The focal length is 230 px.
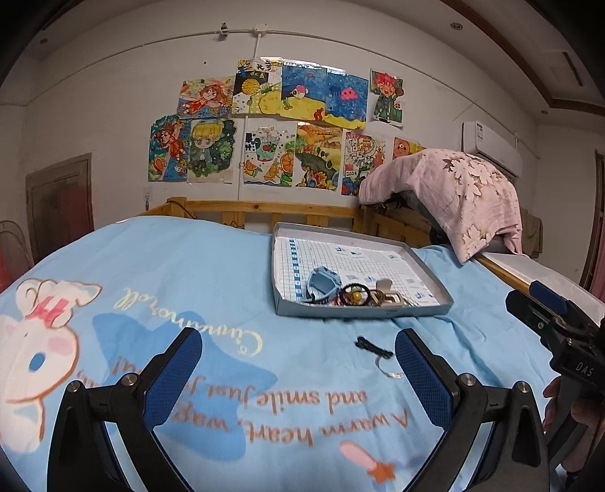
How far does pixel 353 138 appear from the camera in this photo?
1.15 m

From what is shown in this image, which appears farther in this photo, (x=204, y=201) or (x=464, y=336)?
(x=204, y=201)

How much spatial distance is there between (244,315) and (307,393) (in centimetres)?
14.2

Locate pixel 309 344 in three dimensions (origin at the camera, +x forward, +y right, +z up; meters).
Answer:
(0.294, 0.013, -0.105)

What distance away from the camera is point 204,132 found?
39.69 inches

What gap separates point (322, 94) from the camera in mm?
1024

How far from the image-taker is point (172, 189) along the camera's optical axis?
1089 mm

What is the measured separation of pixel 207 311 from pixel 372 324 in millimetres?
249

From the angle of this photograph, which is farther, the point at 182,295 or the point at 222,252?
the point at 222,252

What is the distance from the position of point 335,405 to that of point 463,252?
535 millimetres

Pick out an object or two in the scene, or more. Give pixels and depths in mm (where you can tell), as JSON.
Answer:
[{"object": "blue watch", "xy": [322, 284], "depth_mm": 378}, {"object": "beige clip", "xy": [387, 294], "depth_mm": 376}, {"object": "black hair band", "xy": [354, 294]}]

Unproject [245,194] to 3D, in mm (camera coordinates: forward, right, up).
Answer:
(1178, -283, 368)

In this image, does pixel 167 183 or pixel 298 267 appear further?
pixel 167 183

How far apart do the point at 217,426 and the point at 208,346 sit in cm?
10.4

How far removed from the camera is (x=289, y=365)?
254 mm

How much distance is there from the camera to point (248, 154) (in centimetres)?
109.9

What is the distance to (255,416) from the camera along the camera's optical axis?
7.10 inches

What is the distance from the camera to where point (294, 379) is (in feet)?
0.77
